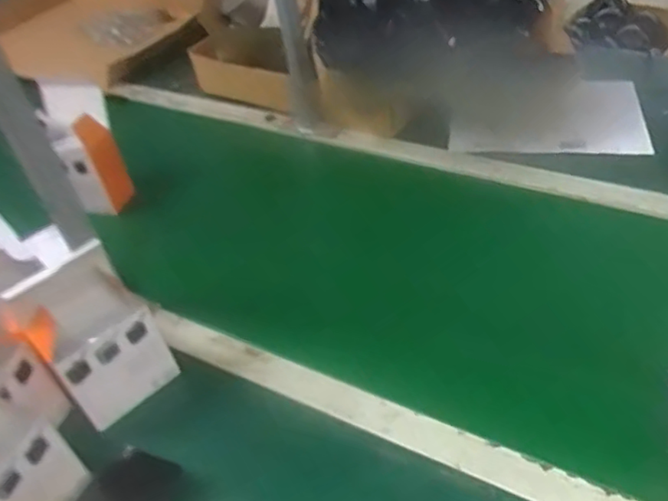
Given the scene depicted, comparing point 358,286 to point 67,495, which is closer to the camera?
point 67,495

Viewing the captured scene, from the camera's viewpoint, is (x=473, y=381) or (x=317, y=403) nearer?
(x=317, y=403)

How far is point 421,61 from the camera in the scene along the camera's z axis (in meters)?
0.935

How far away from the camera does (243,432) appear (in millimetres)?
592

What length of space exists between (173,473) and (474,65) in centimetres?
69.2

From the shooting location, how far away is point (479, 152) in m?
0.889

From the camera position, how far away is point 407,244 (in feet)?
3.414

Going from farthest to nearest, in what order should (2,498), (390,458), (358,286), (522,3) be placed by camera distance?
1. (358,286)
2. (522,3)
3. (390,458)
4. (2,498)

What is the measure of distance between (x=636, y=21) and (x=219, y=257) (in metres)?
1.583

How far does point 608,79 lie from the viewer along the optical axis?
974mm

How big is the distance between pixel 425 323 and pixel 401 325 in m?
0.041

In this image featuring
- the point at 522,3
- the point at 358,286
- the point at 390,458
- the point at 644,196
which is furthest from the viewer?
the point at 358,286

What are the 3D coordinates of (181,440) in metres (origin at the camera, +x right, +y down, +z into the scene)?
(-0.146, 0.183, 0.595)

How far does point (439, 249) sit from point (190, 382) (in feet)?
1.723

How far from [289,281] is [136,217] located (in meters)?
0.279

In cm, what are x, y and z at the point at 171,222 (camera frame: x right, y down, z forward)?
(-24.4, -4.2, 93.6)

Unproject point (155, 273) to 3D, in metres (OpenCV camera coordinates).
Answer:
(-0.277, 0.037, 0.970)

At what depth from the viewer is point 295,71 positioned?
3.252 ft

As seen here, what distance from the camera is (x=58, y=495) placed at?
53.6 cm

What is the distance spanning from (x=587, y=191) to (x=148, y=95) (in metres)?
0.774

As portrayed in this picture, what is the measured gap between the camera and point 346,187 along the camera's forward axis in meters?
1.009

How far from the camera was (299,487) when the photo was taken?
0.552m

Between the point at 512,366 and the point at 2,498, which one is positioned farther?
the point at 512,366
